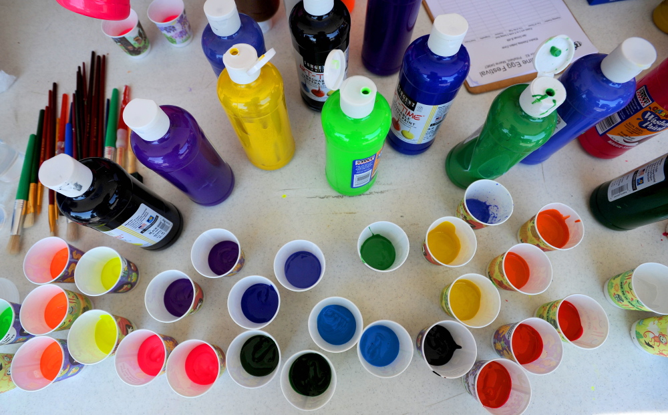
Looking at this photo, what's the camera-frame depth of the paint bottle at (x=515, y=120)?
Approximately 36.8 cm.
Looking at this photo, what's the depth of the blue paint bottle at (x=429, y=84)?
Approximately 37.3 cm.
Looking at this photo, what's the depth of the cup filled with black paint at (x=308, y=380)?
Approximately 38.0 cm.
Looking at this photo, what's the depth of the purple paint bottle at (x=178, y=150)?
Approximately 36.3 cm.
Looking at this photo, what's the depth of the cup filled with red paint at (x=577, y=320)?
Approximately 40.1 cm.
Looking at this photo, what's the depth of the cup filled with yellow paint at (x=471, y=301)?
Approximately 41.0 cm.
